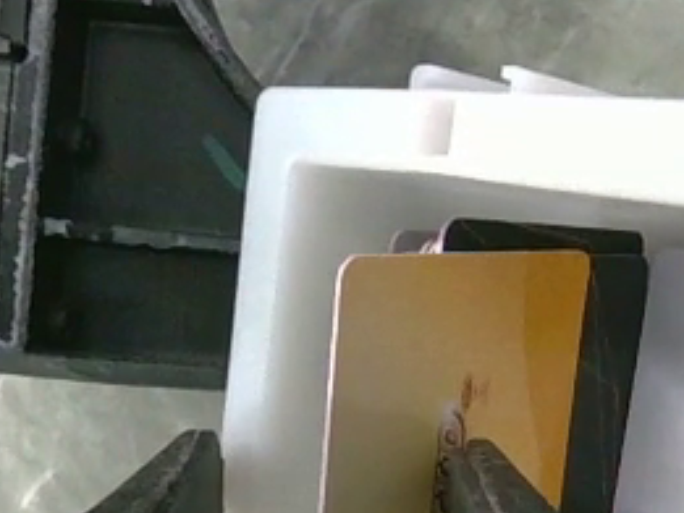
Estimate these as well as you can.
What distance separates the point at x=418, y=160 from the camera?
12.8 centimetres

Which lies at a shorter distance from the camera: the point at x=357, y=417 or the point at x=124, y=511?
the point at x=124, y=511

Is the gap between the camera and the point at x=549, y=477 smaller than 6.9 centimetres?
nope

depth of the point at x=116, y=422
32.0 centimetres

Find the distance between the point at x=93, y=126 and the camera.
17.4 centimetres

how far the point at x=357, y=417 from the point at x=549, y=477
4.7 centimetres

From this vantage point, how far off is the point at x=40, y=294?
16.6 centimetres

